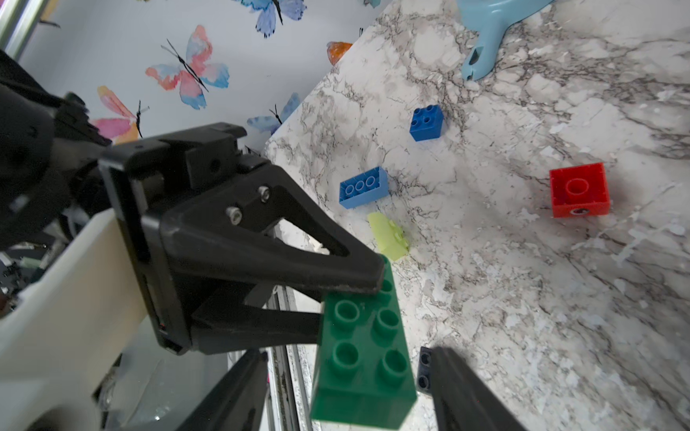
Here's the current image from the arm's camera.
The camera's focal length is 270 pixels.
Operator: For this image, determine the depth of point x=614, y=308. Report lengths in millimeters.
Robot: Roughly 180 millimeters
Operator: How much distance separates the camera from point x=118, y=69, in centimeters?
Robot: Roughly 49.4 centimeters
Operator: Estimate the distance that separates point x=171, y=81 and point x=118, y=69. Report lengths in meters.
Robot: Roughly 0.085 meters
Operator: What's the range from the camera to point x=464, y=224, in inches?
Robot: Roughly 10.4 inches
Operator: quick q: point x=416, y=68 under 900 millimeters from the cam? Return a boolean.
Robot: True
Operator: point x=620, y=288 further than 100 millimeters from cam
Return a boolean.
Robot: True
